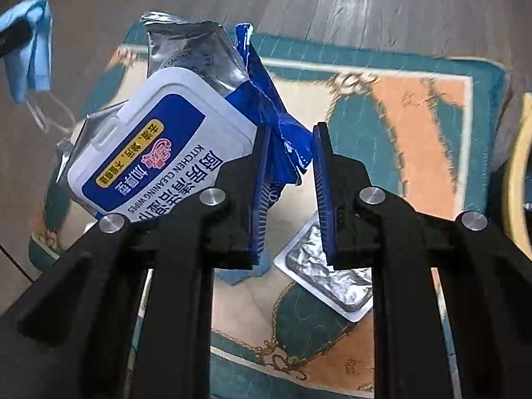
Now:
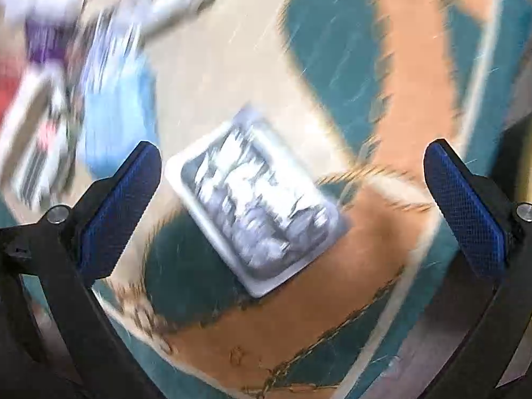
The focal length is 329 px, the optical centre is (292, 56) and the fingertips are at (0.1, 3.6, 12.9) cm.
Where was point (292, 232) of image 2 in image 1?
[368, 277]
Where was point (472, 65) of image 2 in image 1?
[458, 141]
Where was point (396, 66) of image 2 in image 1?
[406, 160]
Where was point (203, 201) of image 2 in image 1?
[307, 274]
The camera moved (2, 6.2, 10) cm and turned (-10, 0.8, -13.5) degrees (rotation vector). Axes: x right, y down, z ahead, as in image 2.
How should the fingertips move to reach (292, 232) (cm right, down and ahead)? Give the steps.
In image 1: (368, 277)
Lens distortion: too large to triangulate
Estimated depth: about 15.7 cm
Right of the camera: about 0.0 cm
Down from the camera: about 9.4 cm
From the fingertips = (right, down, depth) - fingertips = (0.0, 9.4, 15.7) - (0.1, 3.6, 12.9) = (-0.1, 5.8, 2.8) cm
Between the fingers? no
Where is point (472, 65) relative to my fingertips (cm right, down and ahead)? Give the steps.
In image 1: (458, 141)
Lens distortion: too large to triangulate
Estimated depth: about 19.5 cm
Right of the camera: about 12.0 cm
Down from the camera: about 0.6 cm
From the fingertips = (right, down, depth) - fingertips = (12.0, 0.6, 19.5) - (0.1, 3.6, 12.9) = (11.9, -3.0, 6.6) cm
Between the fingers? no
